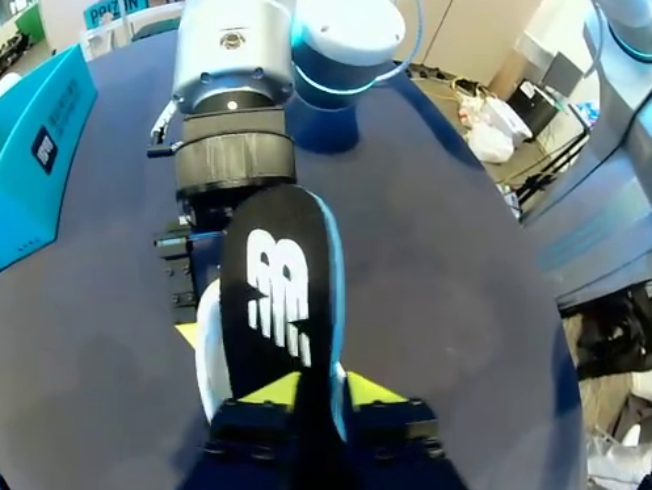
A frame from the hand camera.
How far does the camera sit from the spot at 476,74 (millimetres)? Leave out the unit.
2095
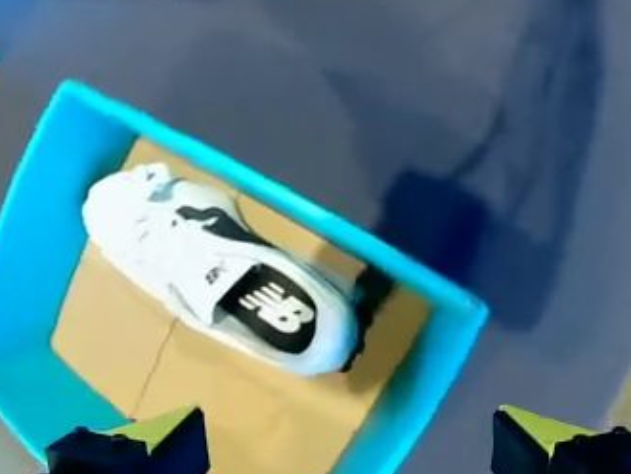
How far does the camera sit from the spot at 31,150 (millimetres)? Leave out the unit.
282
